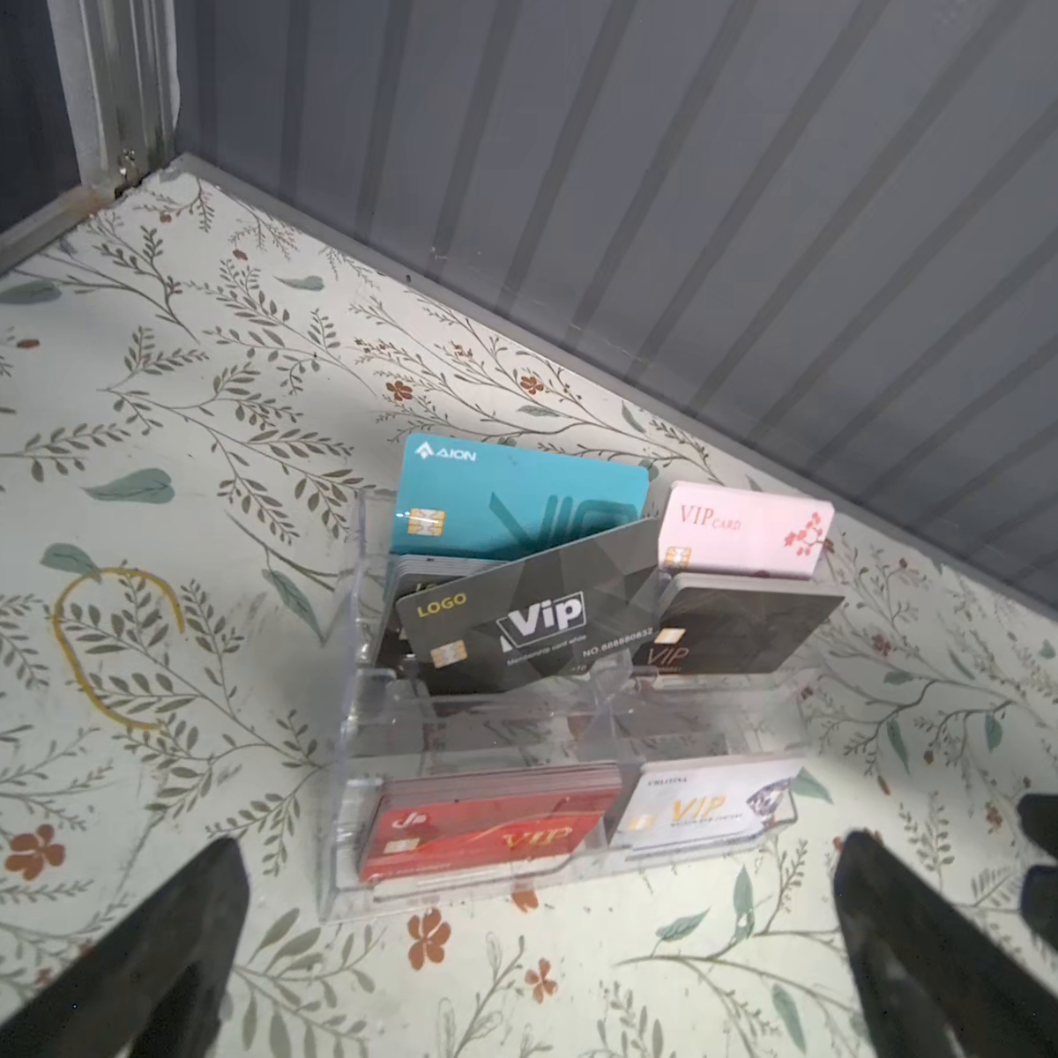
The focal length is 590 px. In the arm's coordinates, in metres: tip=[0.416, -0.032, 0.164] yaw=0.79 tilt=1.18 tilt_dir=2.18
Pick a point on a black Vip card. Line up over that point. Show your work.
Black Vip card: at (529, 622)
Going straight down, the gripper lands at: (361, 964)
Gap right in the image ≈ 0.026 m
Gap up in the image ≈ 0.082 m
Image right, in the arm's axes = (cos(yaw), sin(yaw)) = (cos(0.79), sin(0.79)) = (0.704, 0.710)
Image up, in the arm's axes = (-sin(yaw), cos(yaw)) = (-0.710, 0.704)
Move = gap right · image right + gap up · image up = 0.026 · (0.704, 0.710) + 0.082 · (-0.710, 0.704) = (-0.040, 0.076) m
Goal = tip + move = (0.416, -0.032) + (-0.040, 0.076) = (0.376, 0.044) m
Distance to move = √((-0.040)² + 0.076²) = 0.086 m
Already lined up (within 0.02 m)? 0.086 ≥ 0.02, so no
